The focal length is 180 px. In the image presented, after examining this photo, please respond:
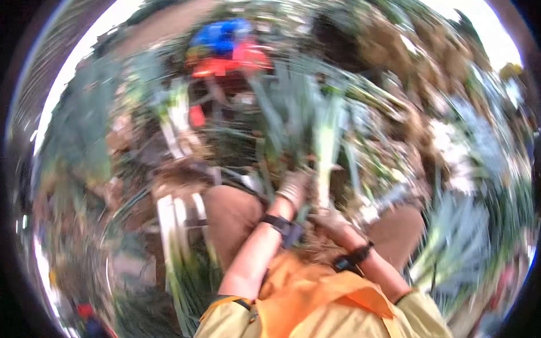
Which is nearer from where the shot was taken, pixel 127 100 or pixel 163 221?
pixel 163 221

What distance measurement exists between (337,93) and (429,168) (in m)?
0.70

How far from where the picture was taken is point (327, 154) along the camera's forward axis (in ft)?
1.79

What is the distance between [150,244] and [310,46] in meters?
1.92

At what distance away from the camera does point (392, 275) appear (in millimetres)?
270

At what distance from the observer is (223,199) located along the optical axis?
0.47 metres

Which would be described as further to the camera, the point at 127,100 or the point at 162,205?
the point at 127,100

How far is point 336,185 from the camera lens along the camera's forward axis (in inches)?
25.83

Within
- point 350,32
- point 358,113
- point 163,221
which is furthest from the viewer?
point 350,32

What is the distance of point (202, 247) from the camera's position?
695mm

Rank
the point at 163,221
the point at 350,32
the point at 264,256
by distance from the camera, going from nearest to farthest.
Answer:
1. the point at 264,256
2. the point at 163,221
3. the point at 350,32

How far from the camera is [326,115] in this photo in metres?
0.67

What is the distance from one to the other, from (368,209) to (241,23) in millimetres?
1218

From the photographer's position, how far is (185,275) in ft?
2.00

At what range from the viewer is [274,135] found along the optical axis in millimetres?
714

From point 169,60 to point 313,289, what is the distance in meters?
2.00

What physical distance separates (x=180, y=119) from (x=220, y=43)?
21.41 inches

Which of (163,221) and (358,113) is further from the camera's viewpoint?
(358,113)

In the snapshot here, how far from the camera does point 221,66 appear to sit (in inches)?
33.72

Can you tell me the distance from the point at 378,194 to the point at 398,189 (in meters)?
0.15

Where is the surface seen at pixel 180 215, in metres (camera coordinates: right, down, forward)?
(-0.412, 0.210, 0.715)

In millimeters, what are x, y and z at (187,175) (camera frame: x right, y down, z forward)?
(-371, 28, 729)

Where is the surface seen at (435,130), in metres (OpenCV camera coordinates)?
(1.124, -0.274, 0.787)
